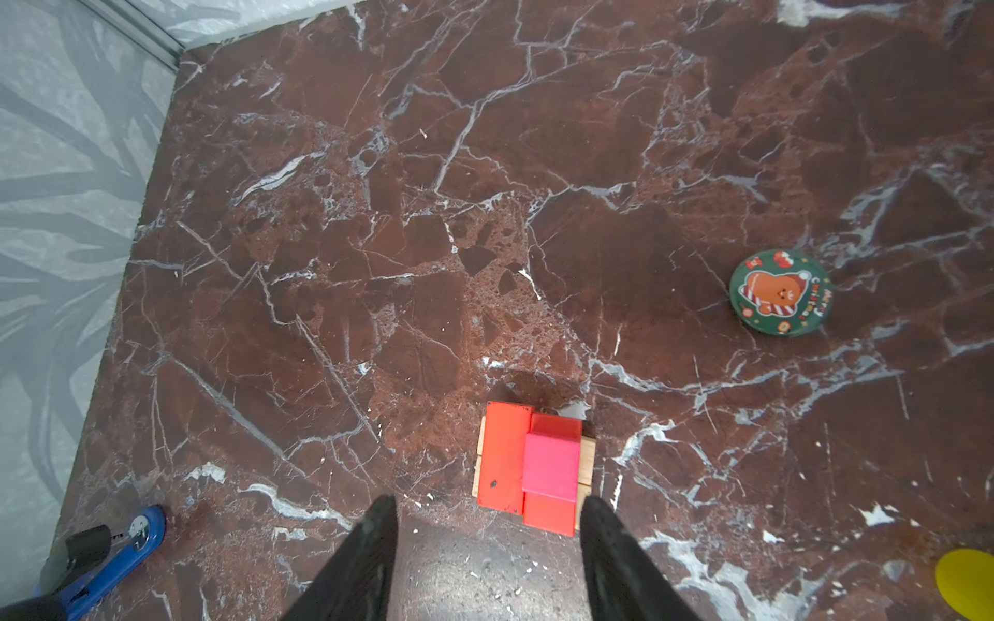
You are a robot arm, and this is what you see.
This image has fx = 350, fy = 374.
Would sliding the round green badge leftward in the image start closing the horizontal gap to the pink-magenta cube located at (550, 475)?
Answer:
Yes.
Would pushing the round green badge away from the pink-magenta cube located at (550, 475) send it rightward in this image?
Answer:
Yes.
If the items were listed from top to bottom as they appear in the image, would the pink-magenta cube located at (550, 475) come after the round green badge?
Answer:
Yes.
